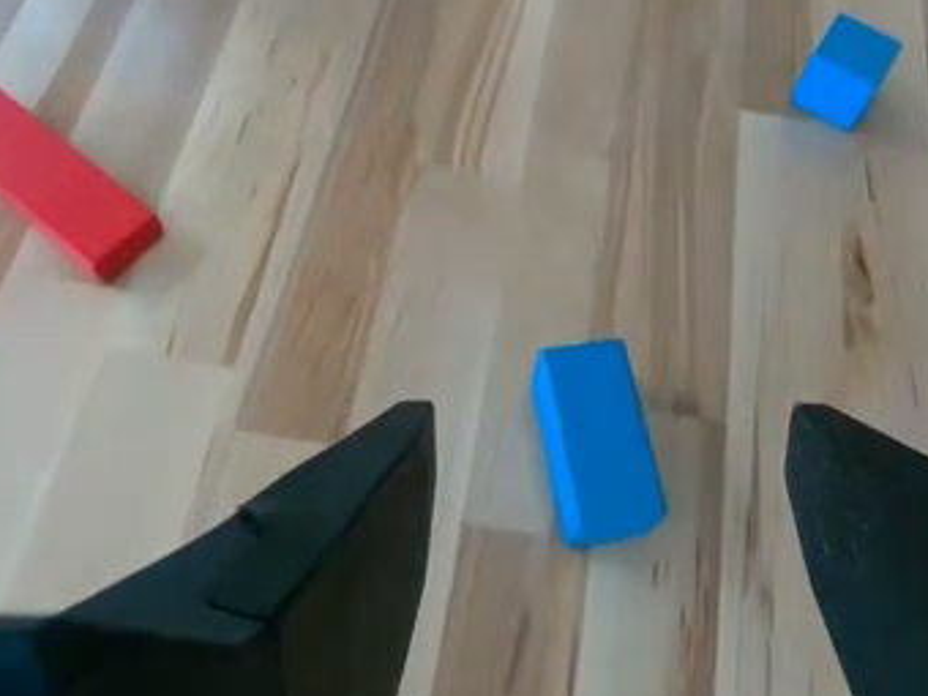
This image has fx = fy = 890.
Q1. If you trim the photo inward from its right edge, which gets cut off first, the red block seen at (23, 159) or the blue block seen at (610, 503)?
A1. the blue block

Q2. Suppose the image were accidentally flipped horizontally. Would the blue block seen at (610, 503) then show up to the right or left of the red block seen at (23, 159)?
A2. left

